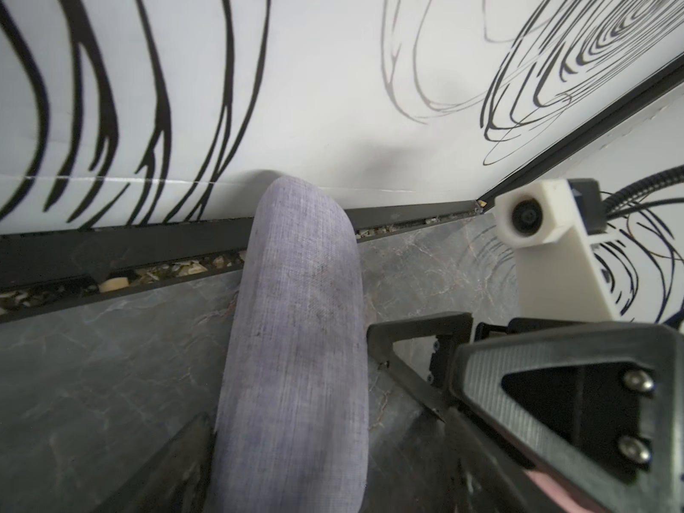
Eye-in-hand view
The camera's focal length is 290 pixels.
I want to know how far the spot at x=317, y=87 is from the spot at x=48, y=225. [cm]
13.8 centimeters
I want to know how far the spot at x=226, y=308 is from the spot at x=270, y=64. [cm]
10.6 centimeters
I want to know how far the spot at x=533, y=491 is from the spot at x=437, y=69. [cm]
20.6 centimeters
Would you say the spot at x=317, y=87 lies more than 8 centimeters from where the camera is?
yes
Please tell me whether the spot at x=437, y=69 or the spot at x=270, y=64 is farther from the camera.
the spot at x=437, y=69
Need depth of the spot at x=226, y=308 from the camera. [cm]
13.6 centimeters
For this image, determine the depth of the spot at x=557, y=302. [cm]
16.2 centimeters
